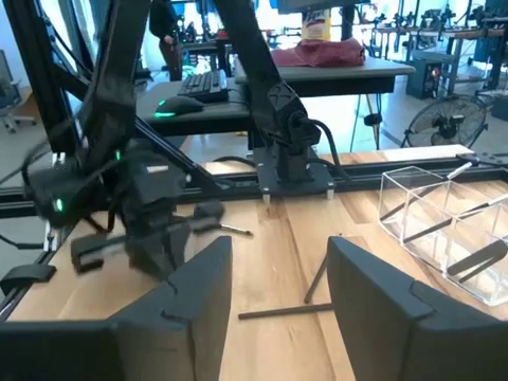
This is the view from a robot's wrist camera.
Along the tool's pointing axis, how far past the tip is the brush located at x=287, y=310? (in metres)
0.196 m

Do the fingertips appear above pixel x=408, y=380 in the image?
yes

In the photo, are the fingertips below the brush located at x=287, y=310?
no

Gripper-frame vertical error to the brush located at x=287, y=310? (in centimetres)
18.6 cm down

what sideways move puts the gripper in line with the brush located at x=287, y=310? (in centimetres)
2.8 cm to the right

